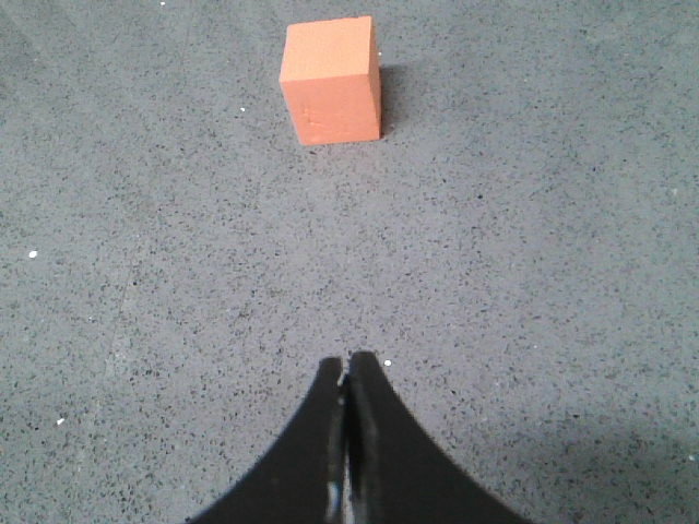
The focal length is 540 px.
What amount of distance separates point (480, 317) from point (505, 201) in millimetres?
84

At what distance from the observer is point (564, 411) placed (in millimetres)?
277

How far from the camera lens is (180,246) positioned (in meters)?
0.374

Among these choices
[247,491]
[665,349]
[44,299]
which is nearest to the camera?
[247,491]

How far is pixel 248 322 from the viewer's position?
333mm

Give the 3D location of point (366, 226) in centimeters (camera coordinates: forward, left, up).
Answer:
(35.6, -1.4, 1.5)

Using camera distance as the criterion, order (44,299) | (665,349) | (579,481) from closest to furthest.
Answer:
1. (579,481)
2. (665,349)
3. (44,299)

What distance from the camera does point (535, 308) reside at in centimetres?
30.7

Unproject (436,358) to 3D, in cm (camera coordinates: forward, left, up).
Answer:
(30.1, -5.1, -6.1)

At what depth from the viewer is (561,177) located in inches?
13.81

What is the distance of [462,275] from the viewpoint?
0.325m

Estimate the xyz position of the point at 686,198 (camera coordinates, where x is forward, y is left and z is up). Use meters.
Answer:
(0.328, -0.206, 0.031)

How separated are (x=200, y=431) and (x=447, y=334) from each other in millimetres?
149

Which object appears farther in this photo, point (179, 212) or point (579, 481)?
point (179, 212)

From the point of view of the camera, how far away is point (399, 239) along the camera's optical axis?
0.346 meters

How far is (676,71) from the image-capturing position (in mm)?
382

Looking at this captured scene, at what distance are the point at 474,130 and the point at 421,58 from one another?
0.090 m

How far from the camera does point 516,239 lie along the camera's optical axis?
33.2cm

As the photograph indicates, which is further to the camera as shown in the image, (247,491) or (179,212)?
(179,212)

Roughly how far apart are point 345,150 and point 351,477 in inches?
12.32

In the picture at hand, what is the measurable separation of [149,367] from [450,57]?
318 mm

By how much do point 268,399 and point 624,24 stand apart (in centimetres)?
37.9
